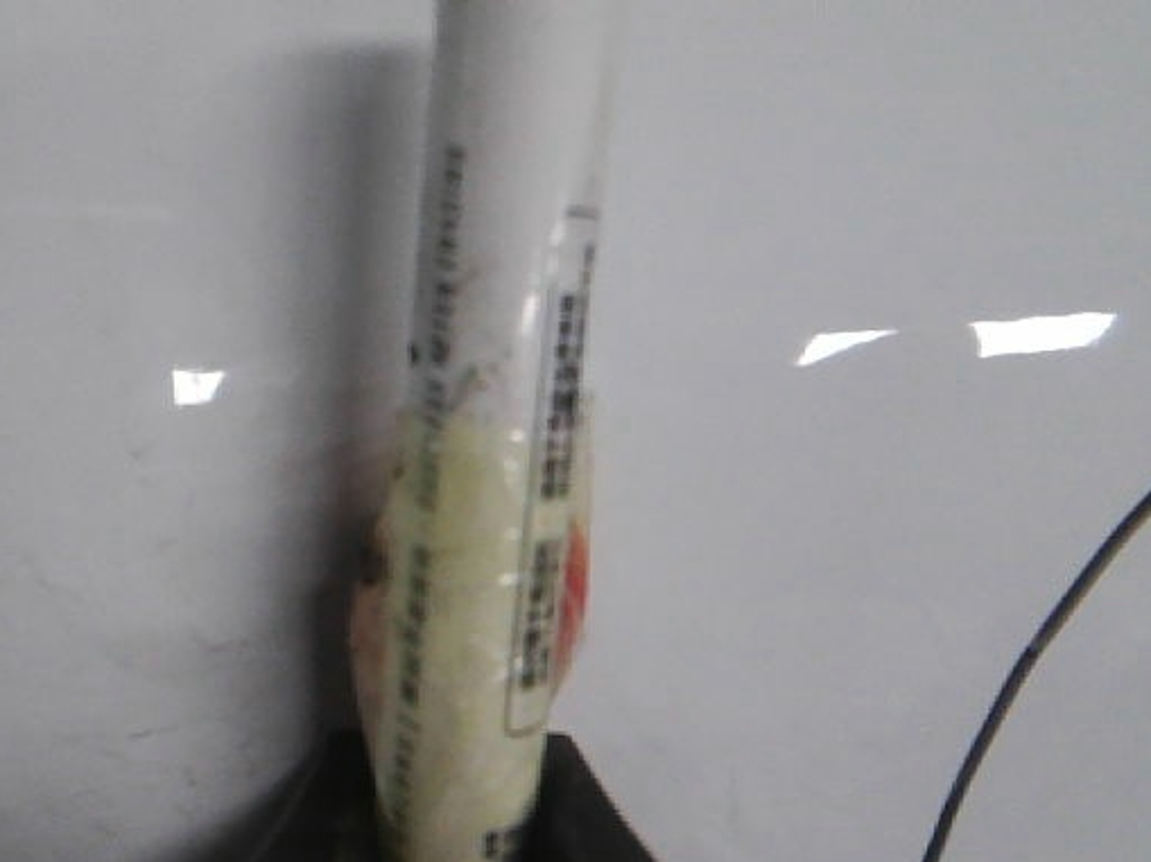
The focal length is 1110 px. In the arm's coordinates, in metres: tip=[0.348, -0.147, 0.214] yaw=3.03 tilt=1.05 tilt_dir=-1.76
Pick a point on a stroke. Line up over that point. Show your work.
Stroke: at (1007, 697)
Going straight down, the gripper lands at: (447, 815)
Offset right in the picture ≈ 0.067 m
Offset up in the picture ≈ 0.020 m
Picture right, in the arm's axes = (cos(yaw), sin(yaw)) = (cos(3.03), sin(3.03)) = (-0.994, 0.111)
Picture up, in the arm's axes = (-sin(yaw), cos(yaw)) = (-0.111, -0.994)
Move = offset right × picture right + offset up × picture up = 0.067 × (-0.994, 0.111) + 0.020 × (-0.111, -0.994) = (-0.069, -0.012) m
New position = tip + move = (0.348, -0.147) + (-0.069, -0.012) = (0.279, -0.159) m
Length of the move = √((-0.069)² + (-0.012)²) = 0.070 m
Lined up before moving (within 0.02 m)? 0.070 ≥ 0.02, so no
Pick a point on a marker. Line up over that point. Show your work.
Marker: at (485, 453)
Going straight down, the gripper lands at: (447, 815)
Offset right in the picture ≈ -0.008 m (measured in the arm's xy plane; from this camera angle, the point appears right of the landing spot)
Offset up in the picture ≈ 0.004 m
Picture right, in the arm's axes = (cos(yaw), sin(yaw)) = (cos(3.03), sin(3.03)) = (-0.994, 0.111)
Picture up, in the arm's axes = (-sin(yaw), cos(yaw)) = (-0.111, -0.994)
Move = offset right × picture right + offset up × picture up = -0.008 × (-0.994, 0.111) + 0.004 × (-0.111, -0.994) = (0.008, -0.005) m
New position = tip + move = (0.348, -0.147) + (0.008, -0.005) = (0.356, -0.152) m
Length of the move = √(0.008² + (-0.005)²) = 0.009 m
Lined up before moving (within 0.02 m)? 0.009 < 0.02, so yes
